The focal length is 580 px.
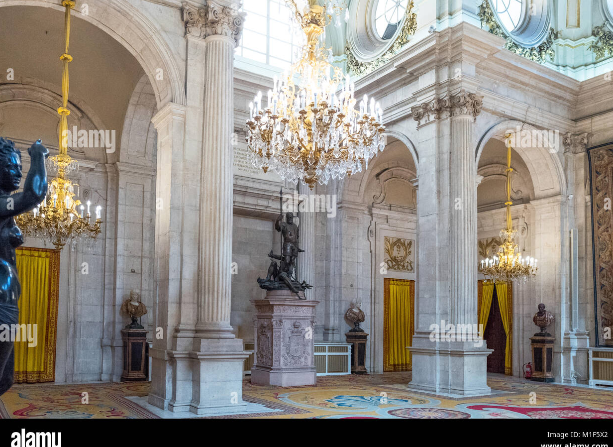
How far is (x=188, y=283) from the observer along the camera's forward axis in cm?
808

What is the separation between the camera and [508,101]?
12.6 metres

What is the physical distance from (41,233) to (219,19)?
168 inches

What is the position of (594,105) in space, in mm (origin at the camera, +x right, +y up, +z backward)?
(6728, 2745, -13578)

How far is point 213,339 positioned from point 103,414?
5.56 ft

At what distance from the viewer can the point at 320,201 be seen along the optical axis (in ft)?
50.5

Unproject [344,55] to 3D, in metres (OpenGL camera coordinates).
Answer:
(0.98, 4.33, -15.01)

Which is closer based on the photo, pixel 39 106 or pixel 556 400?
pixel 556 400

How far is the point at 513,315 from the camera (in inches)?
605

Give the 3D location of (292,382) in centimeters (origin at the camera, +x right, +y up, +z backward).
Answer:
(-28, -311, -1139)

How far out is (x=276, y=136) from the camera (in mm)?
8237

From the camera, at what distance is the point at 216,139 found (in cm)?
834

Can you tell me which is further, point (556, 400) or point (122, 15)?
point (556, 400)

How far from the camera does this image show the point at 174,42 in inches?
335

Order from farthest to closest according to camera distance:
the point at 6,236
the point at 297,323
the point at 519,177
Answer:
the point at 519,177, the point at 297,323, the point at 6,236

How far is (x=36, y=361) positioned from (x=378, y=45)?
1026 cm

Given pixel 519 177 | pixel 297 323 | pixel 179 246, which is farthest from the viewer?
pixel 519 177

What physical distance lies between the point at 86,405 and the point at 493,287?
38.2ft

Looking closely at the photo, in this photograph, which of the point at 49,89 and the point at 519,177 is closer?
the point at 49,89

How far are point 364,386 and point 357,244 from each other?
507 centimetres

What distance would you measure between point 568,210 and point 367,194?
5.22 m

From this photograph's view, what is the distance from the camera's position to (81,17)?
8.32 meters

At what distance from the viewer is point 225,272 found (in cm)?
815
